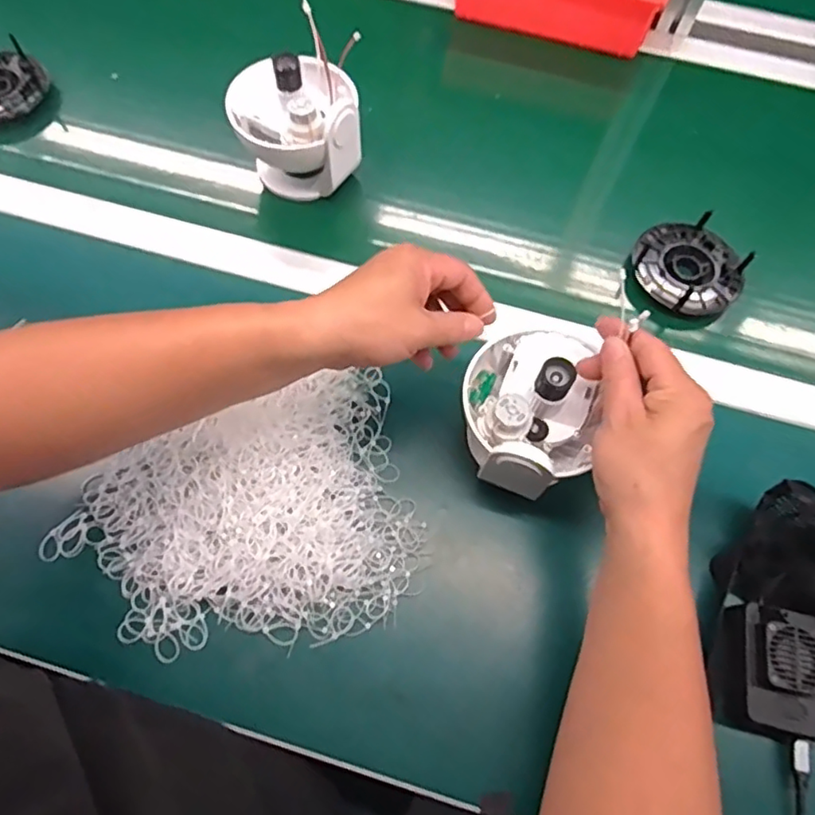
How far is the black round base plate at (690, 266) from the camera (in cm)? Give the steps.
Opposite edges: (650, 227), (730, 305)
Physical size ≈ 10.5 cm
Size in pixels = √((730 − 650)² + (305 − 227)²) = 112 px
Focal length ≈ 580 px
Distance = focal length × physical size ÷ size in pixels = 580 × 10.5 ÷ 112 = 54.4 cm
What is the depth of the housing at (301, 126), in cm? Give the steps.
Opposite edges: (291, 54), (292, 200)
Physical size ≈ 14.0 cm
Size in pixels = √((292 − 291)² + (200 − 54)²) = 146 px
Distance = focal length × physical size ÷ size in pixels = 580 × 14.0 ÷ 146 = 55.6 cm
